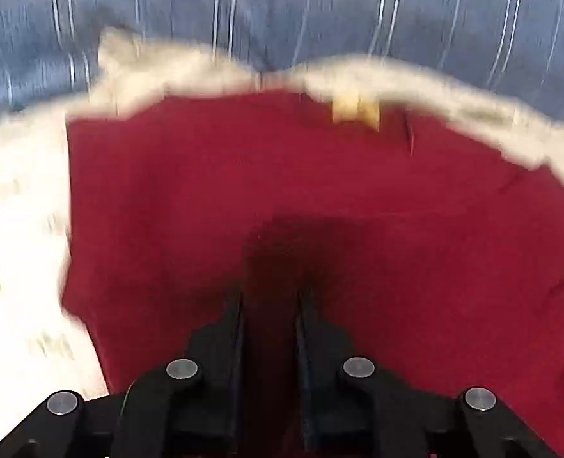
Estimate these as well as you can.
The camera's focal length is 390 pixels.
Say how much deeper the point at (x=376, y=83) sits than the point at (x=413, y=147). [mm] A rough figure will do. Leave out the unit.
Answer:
54
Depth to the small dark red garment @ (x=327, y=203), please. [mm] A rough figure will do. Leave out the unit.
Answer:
238
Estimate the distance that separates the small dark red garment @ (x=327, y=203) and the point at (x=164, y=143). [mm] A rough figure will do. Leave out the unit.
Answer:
107
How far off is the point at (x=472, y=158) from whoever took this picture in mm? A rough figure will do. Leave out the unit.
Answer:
319
